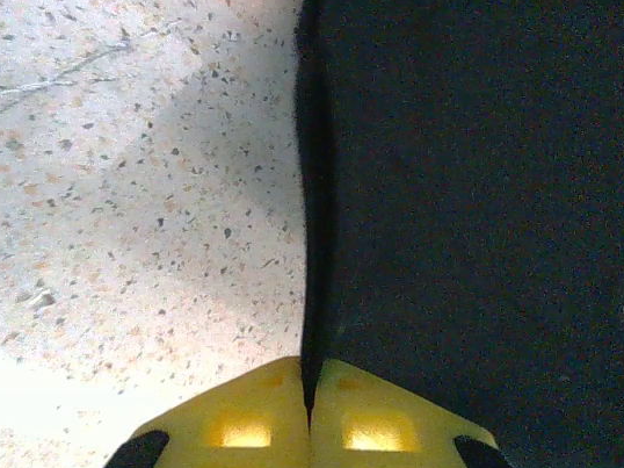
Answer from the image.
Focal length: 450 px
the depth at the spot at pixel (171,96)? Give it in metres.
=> Approx. 0.157 metres
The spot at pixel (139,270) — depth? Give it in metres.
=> Approx. 0.165 metres
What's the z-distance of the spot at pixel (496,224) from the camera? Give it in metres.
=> Approx. 0.247 metres
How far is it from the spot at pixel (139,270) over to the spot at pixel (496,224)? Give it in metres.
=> Approx. 0.185 metres
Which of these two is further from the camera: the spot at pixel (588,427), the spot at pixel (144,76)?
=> The spot at pixel (588,427)
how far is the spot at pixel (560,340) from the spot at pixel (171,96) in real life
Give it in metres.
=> Approx. 0.275 metres
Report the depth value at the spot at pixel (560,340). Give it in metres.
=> Approx. 0.293 metres
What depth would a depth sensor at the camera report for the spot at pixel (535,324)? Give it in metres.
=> Approx. 0.279 metres
